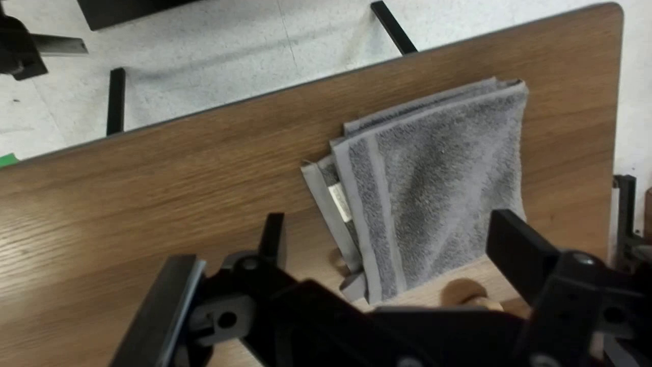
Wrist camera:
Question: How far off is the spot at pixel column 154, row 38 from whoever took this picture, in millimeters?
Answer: The camera is 926 millimeters from the spot at pixel column 154, row 38.

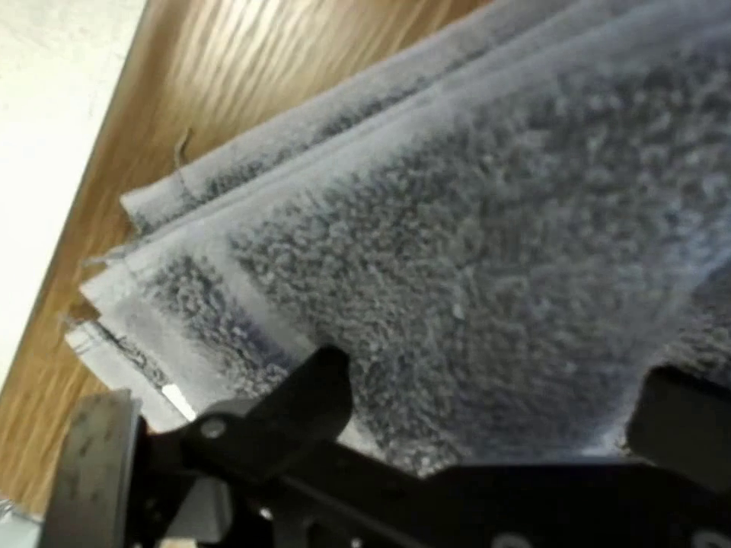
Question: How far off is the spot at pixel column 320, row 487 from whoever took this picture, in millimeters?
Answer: The camera is 87 millimeters from the spot at pixel column 320, row 487.

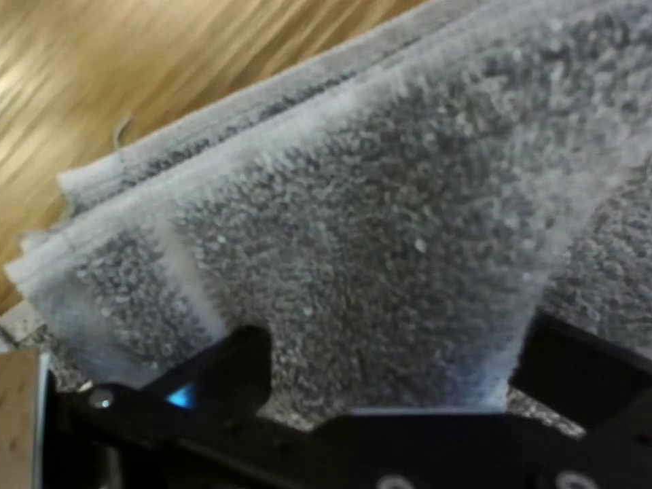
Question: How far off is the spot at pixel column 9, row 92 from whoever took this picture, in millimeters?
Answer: The camera is 115 millimeters from the spot at pixel column 9, row 92.

